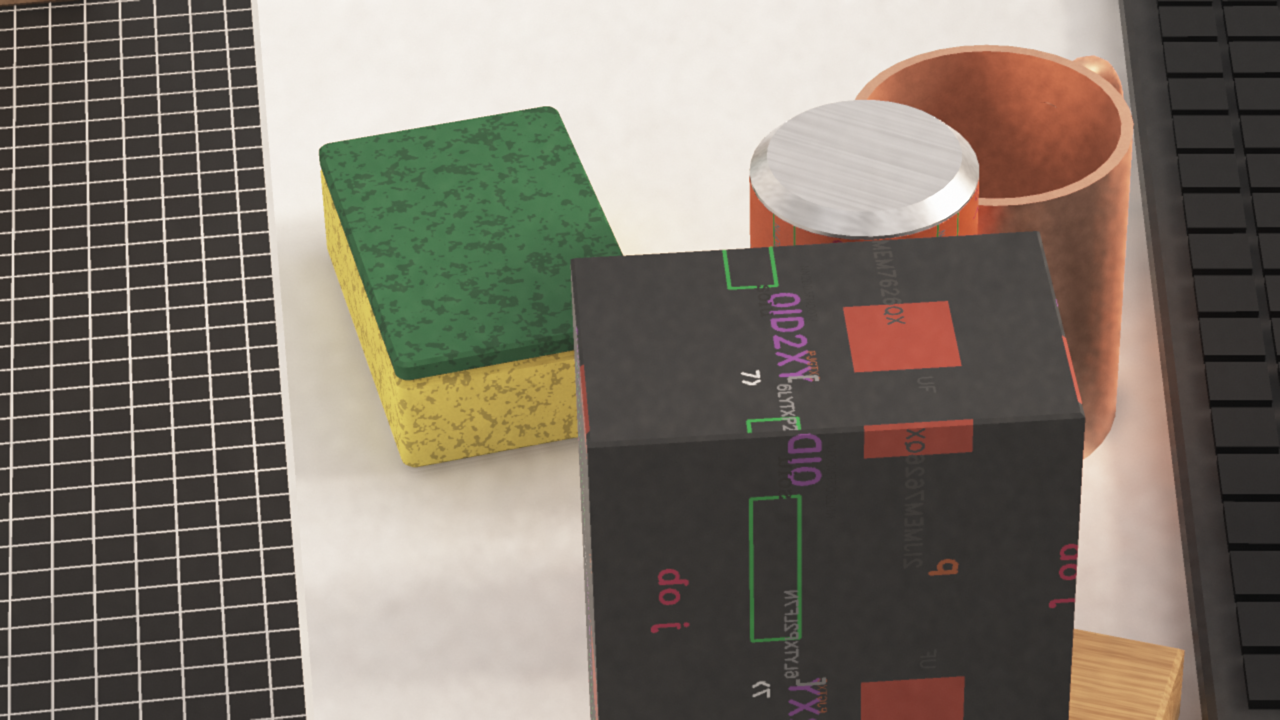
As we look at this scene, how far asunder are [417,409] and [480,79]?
185 mm

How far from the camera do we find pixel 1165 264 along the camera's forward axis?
1091mm

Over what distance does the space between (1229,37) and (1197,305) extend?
131 mm

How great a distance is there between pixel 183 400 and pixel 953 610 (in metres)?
1.390

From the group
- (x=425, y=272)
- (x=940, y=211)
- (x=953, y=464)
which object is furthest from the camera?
(x=425, y=272)

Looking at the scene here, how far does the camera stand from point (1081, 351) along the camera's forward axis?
1.023 meters

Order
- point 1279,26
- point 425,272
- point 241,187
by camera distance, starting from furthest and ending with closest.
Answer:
point 241,187, point 1279,26, point 425,272

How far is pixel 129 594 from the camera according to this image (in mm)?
2058

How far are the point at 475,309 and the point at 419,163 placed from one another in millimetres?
69

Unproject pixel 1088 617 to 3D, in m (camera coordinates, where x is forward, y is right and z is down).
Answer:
(0.999, 0.111, 0.064)

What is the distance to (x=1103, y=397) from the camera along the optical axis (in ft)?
3.421

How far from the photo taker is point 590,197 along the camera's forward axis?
1085mm

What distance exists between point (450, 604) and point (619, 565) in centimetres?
19.8

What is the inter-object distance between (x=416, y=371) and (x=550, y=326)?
0.122ft

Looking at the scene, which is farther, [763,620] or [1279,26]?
[1279,26]

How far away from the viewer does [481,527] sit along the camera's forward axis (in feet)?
3.386

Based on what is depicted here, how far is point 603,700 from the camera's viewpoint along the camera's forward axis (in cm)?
83.9

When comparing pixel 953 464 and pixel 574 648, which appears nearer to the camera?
pixel 953 464

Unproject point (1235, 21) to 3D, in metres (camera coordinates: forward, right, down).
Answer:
(1.179, 0.175, -0.099)

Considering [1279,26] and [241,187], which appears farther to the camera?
[241,187]

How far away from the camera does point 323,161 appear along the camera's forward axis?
1.102m

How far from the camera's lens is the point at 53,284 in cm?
227.0

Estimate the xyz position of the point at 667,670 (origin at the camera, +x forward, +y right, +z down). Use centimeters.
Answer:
(83.5, 0.6, 6.4)
